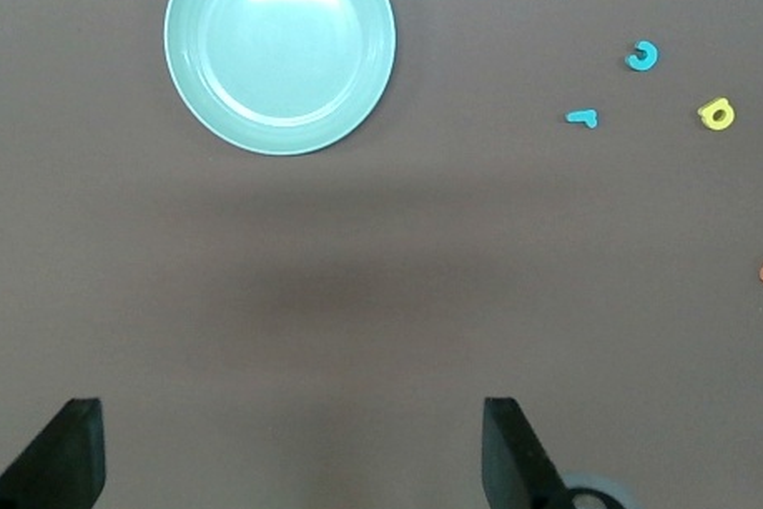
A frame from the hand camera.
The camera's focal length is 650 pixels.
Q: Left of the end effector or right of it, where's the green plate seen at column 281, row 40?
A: left
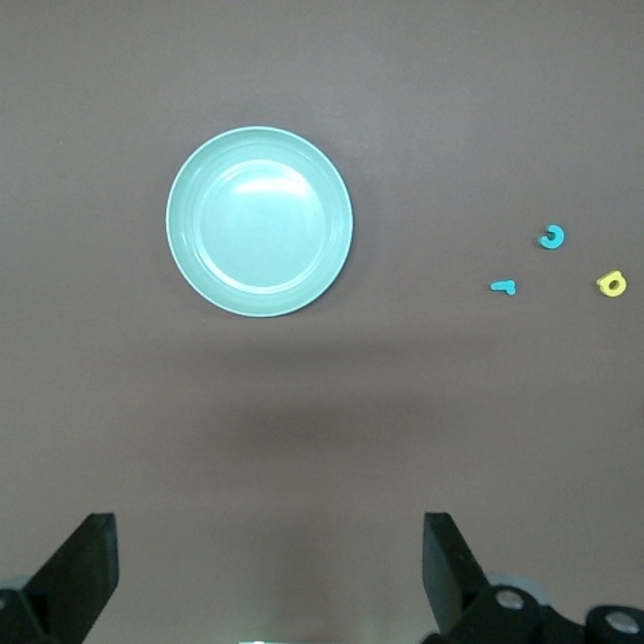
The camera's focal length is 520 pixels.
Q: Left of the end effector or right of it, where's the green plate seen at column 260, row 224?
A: left
